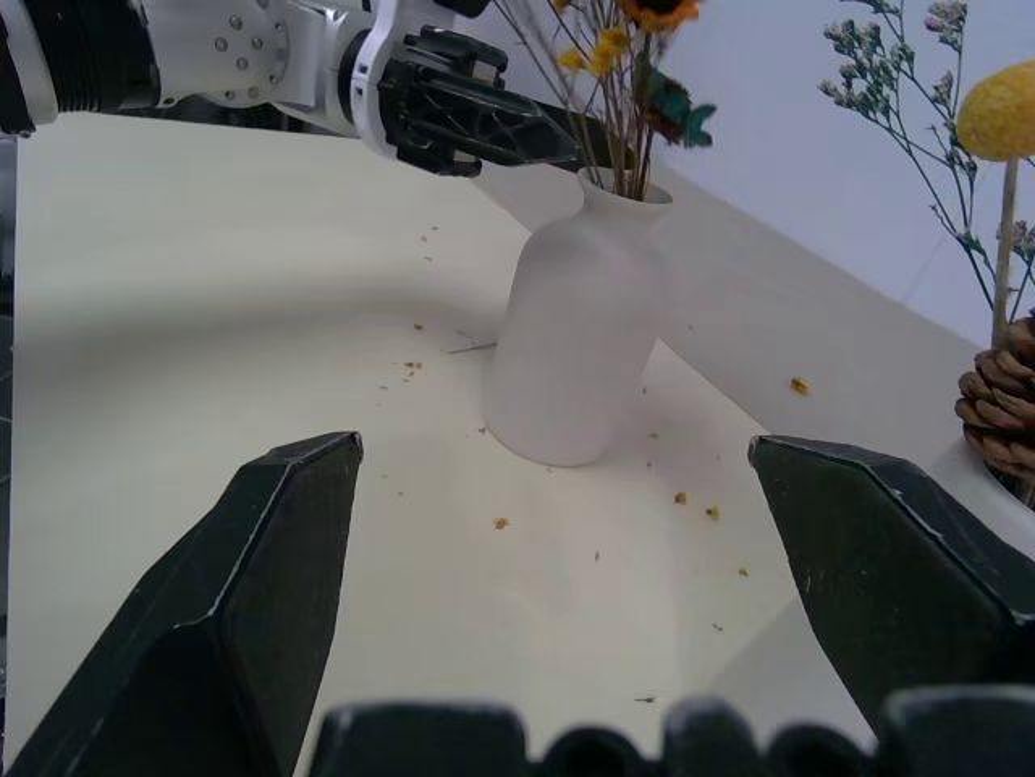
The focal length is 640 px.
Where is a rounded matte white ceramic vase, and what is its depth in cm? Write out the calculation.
Pixel: (576, 326)
Endpoints: (510, 294), (654, 343)
Size in the image = √((654 − 510)² + (343 − 294)²) = 152 px
True size ≈ 7.4 cm
Depth = focal length × true size / size in the image = 640 × 7.4 / 152 = 31.2 cm
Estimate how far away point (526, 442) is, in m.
0.327
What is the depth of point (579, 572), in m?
0.287
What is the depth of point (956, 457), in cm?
16.1
